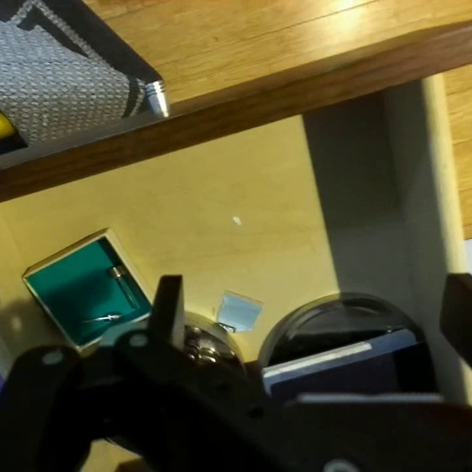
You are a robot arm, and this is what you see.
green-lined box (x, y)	<82, 289>
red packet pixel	No red packet in view
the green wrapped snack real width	Not visible
